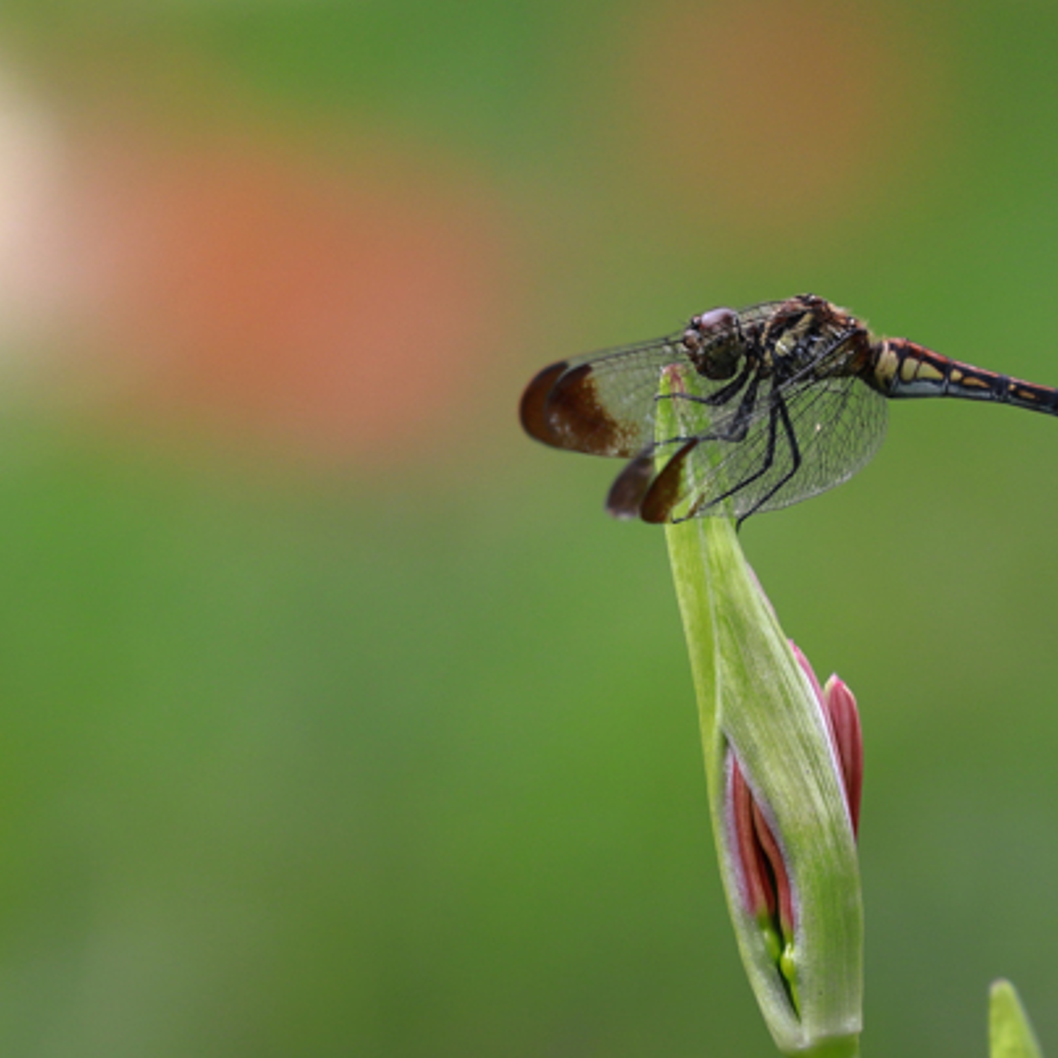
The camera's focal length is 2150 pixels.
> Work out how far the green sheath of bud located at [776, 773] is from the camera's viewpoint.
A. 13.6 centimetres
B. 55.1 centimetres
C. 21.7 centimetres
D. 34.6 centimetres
A.
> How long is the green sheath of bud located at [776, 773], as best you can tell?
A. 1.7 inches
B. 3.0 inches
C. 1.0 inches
A.
